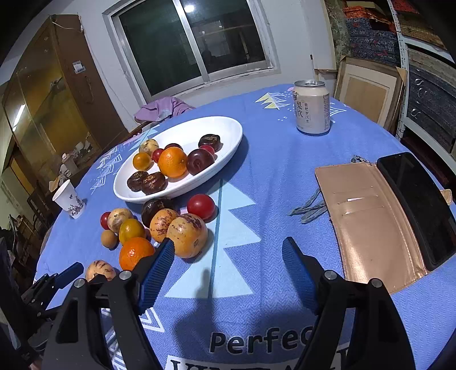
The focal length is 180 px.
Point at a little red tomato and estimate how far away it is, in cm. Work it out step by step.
Location: (200, 204)
Edges: (189, 199), (214, 211)
Apparent size = sqrt((214 - 189)^2 + (211 - 199)^2) = 28 px
True size ≈ 3.1 cm
Depth = focal length * true size / apparent size = 180 * 3.1 / 28 = 19.9 cm
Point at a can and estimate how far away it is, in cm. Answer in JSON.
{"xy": [311, 95], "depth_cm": 21.9}
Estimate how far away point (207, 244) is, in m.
0.181
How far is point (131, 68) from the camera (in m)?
1.029
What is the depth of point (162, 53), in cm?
101.9
